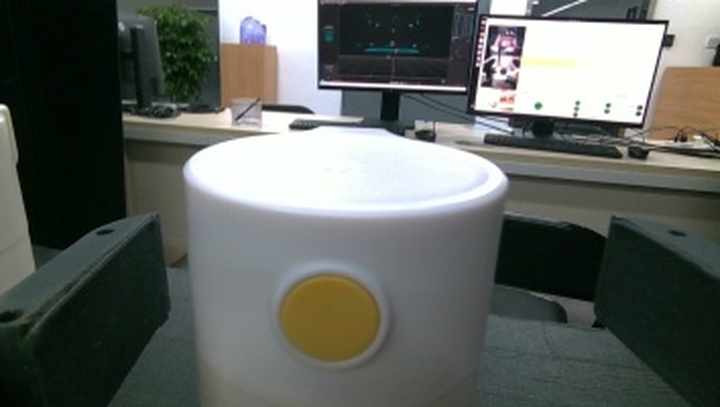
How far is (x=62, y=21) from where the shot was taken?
1189mm

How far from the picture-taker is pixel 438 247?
0.205 feet

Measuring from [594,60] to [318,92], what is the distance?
330.6 centimetres

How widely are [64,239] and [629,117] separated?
191.8cm

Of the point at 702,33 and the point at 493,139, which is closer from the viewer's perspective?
the point at 493,139

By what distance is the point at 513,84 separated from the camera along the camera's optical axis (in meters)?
1.60

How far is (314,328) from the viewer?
63mm

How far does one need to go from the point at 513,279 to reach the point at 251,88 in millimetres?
3970

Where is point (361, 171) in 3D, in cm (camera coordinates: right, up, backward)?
(0.0, 0.5, -7.5)

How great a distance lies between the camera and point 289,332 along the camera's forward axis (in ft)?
0.21

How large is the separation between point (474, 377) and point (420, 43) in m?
1.73

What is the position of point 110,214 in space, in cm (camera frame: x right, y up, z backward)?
(-77.3, -3.5, -133.2)

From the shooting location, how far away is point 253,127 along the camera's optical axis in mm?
1581

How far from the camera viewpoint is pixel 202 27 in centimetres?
435.8

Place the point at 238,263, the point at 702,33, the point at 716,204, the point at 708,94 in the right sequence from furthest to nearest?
the point at 702,33 → the point at 708,94 → the point at 716,204 → the point at 238,263

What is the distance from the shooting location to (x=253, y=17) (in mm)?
4413

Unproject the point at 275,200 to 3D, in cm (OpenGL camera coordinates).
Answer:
(-1.2, 0.0, -6.0)

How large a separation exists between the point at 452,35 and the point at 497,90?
26.6cm

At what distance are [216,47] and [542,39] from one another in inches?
153.54

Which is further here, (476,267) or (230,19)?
(230,19)

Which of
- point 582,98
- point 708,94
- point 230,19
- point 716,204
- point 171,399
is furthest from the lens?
point 230,19

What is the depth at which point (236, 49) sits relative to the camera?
4.28 meters

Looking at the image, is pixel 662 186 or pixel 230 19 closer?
pixel 662 186
